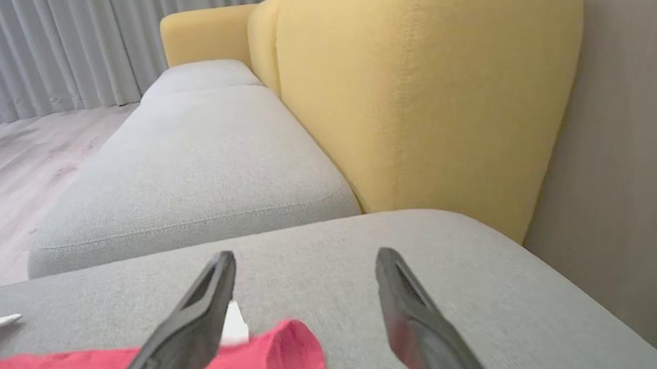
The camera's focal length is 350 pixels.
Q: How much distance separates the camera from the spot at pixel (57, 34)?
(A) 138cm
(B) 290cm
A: (B)
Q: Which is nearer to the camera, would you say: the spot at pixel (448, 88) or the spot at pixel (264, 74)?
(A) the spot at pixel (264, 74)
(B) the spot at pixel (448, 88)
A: (B)
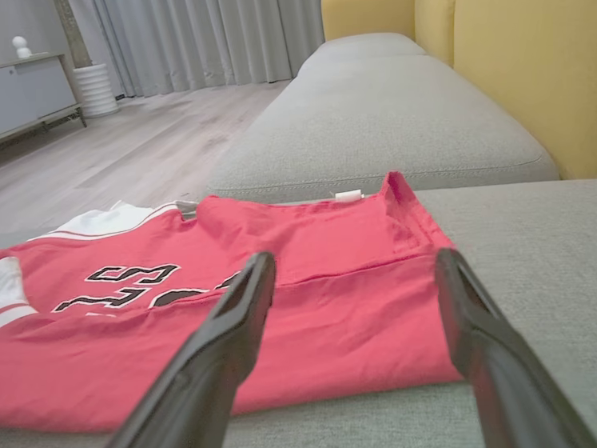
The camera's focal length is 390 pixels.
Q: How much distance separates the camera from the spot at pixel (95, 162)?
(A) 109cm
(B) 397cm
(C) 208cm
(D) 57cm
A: (C)
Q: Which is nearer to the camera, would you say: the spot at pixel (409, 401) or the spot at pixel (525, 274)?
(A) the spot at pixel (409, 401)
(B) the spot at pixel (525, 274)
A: (A)
